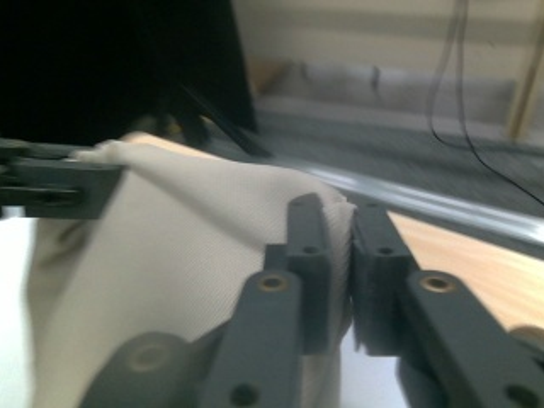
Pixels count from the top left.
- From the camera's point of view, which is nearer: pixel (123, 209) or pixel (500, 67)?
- pixel (123, 209)
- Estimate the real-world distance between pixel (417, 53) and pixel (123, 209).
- 51.4 inches
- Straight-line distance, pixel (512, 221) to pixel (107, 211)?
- 46.5 inches
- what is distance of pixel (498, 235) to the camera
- 40.6 inches
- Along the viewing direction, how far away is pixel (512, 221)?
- 41.2 inches
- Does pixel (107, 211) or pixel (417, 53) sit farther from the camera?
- pixel (417, 53)
